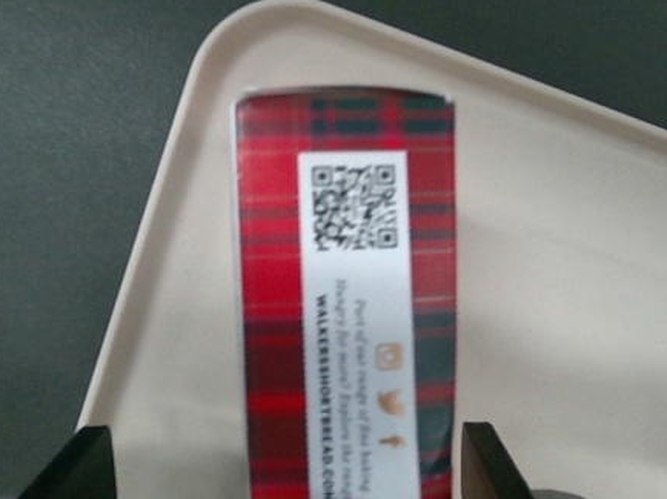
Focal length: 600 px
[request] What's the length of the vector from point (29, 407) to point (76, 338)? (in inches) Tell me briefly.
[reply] Straight-line distance, point (29, 407) to point (76, 338): 1.1in.
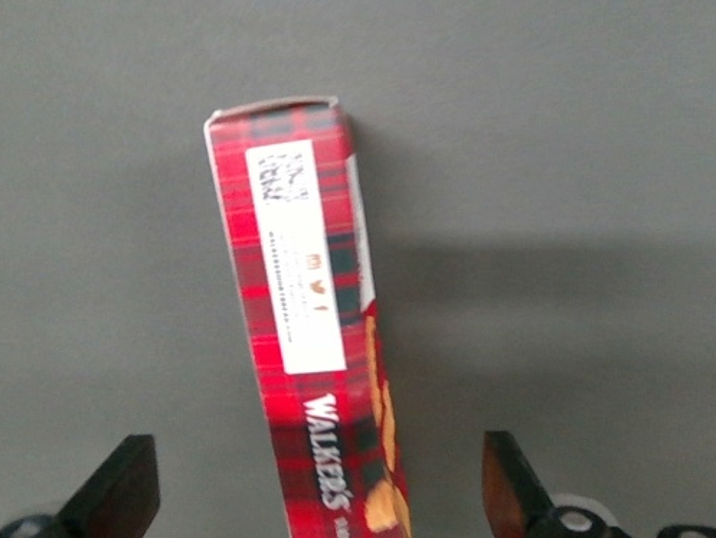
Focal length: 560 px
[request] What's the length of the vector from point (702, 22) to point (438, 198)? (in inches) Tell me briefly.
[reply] Straight-line distance, point (702, 22) to point (438, 198): 5.4in.
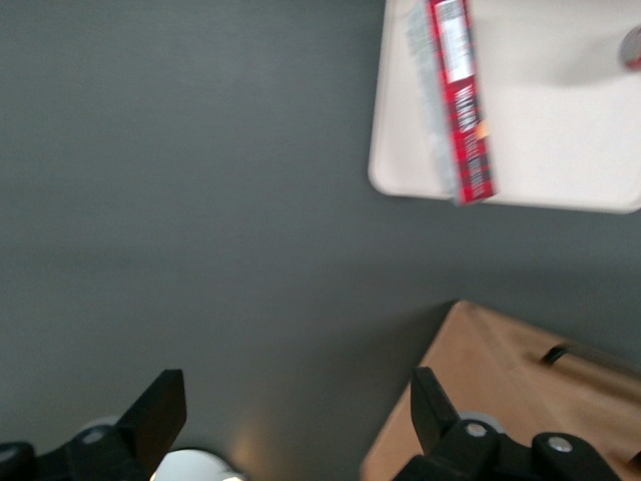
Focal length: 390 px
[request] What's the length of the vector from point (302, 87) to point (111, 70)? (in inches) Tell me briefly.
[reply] Straight-line distance, point (302, 87) to point (111, 70): 9.6in.
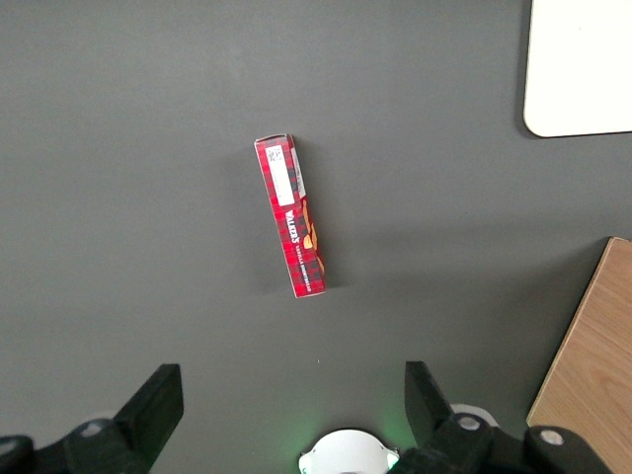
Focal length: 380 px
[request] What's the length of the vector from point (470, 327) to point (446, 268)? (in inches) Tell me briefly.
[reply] Straight-line distance, point (470, 327) to point (446, 268): 4.5in.
